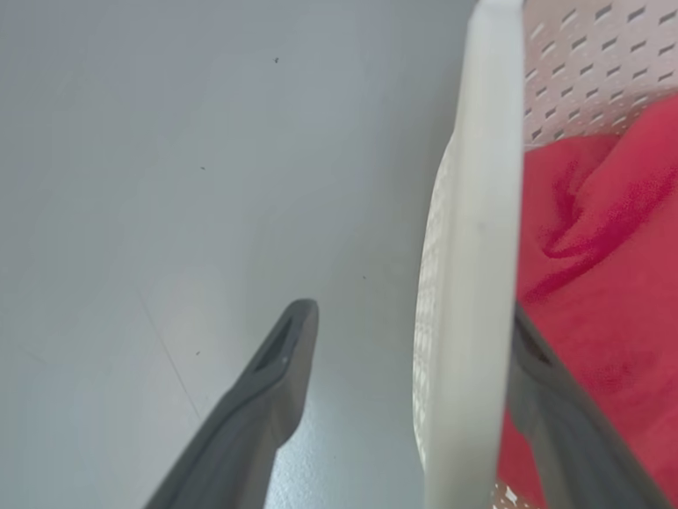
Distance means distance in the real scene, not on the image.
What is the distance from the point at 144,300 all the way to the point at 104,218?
5.3 cm

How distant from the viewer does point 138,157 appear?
0.277 m

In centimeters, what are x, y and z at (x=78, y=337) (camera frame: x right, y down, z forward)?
(-14.6, 4.7, 26.6)

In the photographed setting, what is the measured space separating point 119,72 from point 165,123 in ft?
0.138

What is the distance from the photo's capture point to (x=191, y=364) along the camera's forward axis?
0.259 meters

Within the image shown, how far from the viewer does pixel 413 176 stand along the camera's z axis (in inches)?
10.50

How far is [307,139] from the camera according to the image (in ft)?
0.898

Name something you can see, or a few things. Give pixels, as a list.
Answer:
- handle (477, 206)

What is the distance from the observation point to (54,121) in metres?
0.281

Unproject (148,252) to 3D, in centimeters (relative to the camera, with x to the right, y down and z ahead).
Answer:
(-10.9, -0.1, 27.1)

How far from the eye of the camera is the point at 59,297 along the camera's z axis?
0.884 feet

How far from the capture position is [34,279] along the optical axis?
0.888 feet

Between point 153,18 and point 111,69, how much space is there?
41 millimetres

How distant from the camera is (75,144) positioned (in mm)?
279

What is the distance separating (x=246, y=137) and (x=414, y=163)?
0.102m
